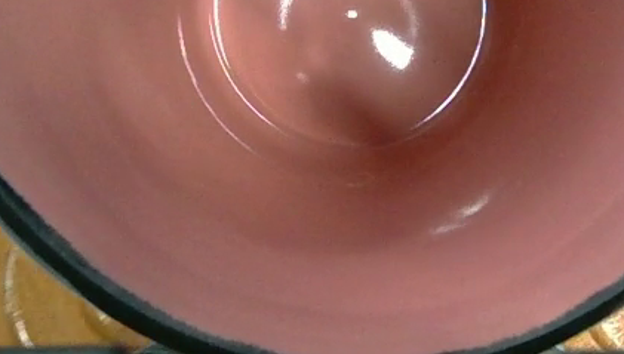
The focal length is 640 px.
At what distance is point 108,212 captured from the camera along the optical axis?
0.235 ft

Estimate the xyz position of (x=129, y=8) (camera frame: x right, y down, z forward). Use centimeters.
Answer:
(-2.9, -2.7, 10.5)

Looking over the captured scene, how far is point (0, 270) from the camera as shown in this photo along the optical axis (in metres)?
0.227

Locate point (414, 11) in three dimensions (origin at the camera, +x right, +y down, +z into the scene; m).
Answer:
(0.022, -0.036, 0.136)

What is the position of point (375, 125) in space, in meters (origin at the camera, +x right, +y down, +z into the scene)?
(0.014, -0.011, 0.139)

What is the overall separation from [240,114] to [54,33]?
0.176 ft

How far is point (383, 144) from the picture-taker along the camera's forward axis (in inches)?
5.35

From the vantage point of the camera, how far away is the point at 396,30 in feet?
0.449

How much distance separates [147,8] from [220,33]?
0.029 m

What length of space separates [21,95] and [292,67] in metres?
0.074

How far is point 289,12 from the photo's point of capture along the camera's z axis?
13.8cm

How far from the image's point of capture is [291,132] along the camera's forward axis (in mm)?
139

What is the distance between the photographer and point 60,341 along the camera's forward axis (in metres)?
0.229

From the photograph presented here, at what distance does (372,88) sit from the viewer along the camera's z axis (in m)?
0.139

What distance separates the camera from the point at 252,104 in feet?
0.459
